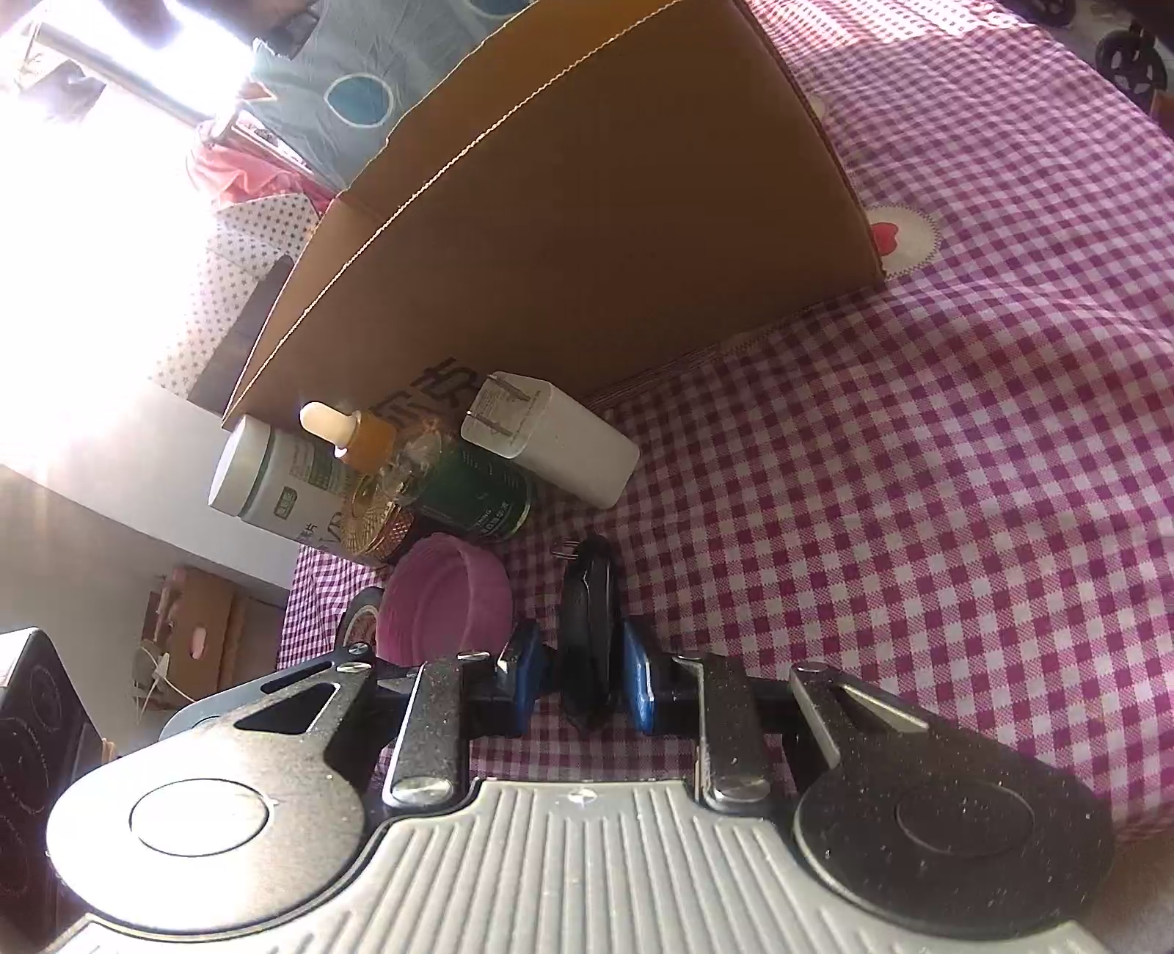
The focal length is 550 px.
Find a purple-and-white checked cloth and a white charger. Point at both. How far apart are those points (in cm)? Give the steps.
Purple-and-white checked cloth: at (923, 485), depth ≈ 11.9 cm
White charger: at (519, 419), depth ≈ 16.6 cm
Difference in the image plane ≈ 10.7 cm
Depth difference = 16.6 − 11.9 = 4.7 cm
Total distance = √(difference in the image plane² + depth difference²) = √(10.7² + 4.7²) = 11.7 cm
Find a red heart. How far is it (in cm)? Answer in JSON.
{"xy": [886, 236], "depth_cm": 14.8}
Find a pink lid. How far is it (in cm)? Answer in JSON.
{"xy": [446, 601], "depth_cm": 22.8}
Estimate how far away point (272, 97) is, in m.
1.102
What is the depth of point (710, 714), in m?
0.075
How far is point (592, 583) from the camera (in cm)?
14.5
